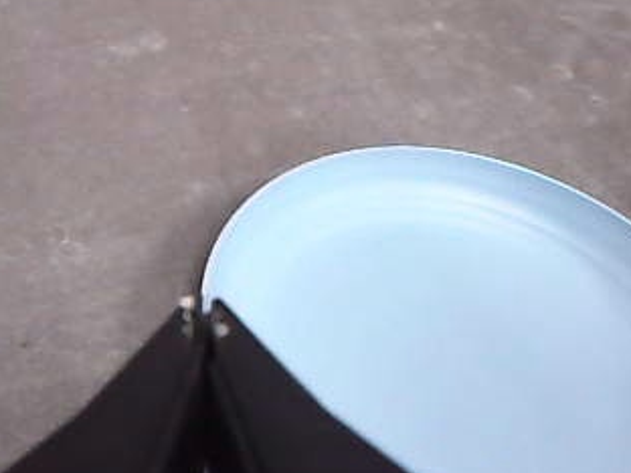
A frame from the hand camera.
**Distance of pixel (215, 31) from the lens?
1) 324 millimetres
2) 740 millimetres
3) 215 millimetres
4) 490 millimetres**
4

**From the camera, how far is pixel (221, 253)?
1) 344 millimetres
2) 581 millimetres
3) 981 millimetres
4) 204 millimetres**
1

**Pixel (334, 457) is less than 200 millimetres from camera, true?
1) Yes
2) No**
1

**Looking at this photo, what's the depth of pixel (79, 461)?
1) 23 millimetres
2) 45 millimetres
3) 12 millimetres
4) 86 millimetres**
4

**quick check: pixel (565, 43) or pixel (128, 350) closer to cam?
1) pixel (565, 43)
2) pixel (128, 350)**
2

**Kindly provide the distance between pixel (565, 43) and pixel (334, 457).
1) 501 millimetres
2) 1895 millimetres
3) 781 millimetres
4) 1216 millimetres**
1

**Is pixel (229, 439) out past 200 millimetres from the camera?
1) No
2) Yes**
1

